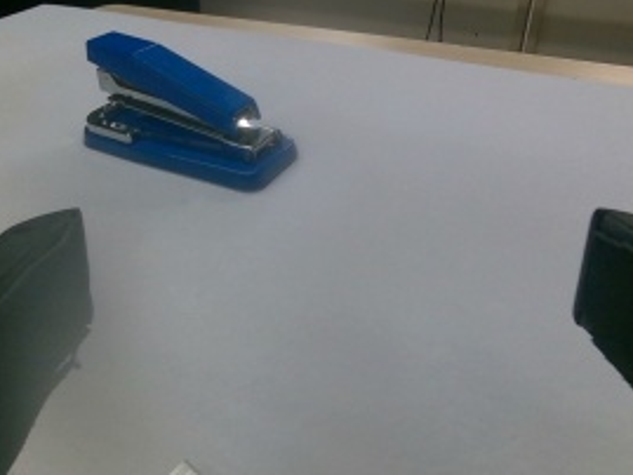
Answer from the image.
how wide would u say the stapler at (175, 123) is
about 59 mm

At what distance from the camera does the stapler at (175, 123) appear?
about 289 mm

